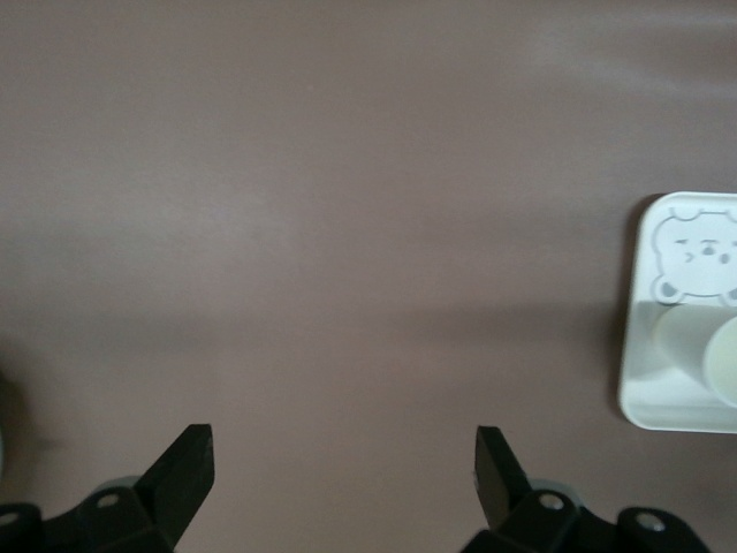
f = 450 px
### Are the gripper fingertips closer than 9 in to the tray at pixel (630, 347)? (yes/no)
no

